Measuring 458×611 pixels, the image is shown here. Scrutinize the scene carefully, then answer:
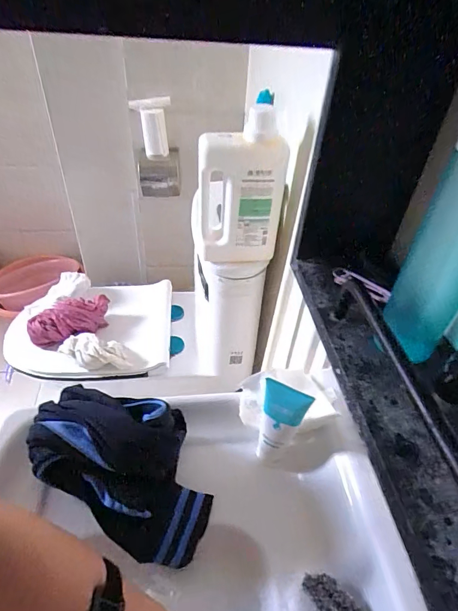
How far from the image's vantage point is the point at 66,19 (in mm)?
221

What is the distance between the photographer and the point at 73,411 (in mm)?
457

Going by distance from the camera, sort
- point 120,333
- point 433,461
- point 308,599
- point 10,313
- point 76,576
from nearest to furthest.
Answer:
point 433,461 < point 76,576 < point 308,599 < point 120,333 < point 10,313

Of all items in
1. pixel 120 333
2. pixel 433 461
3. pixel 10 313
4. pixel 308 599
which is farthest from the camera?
pixel 10 313

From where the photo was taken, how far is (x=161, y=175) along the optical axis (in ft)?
4.167

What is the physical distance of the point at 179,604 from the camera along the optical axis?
1.482 feet

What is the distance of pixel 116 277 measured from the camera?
1764 millimetres

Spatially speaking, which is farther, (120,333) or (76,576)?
(120,333)

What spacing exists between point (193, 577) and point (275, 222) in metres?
0.582

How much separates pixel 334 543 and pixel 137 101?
1329 mm

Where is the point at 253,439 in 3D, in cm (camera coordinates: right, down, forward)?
(3.6, 19.3, 54.7)

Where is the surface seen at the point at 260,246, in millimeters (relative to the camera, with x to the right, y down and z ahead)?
(64, -120, 771)

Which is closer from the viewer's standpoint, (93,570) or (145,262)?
(93,570)

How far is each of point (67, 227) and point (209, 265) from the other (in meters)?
1.197

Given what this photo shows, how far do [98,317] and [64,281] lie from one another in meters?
0.206

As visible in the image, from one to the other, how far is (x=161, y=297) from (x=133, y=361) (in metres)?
0.263

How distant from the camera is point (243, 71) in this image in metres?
1.077

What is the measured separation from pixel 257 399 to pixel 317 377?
0.340 ft

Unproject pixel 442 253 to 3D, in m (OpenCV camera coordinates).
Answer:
(0.142, -0.034, 0.253)

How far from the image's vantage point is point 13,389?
1.633m

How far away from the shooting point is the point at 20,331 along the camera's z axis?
109.1 cm

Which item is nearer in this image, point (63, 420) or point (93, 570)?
point (93, 570)

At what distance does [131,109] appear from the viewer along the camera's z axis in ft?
4.275
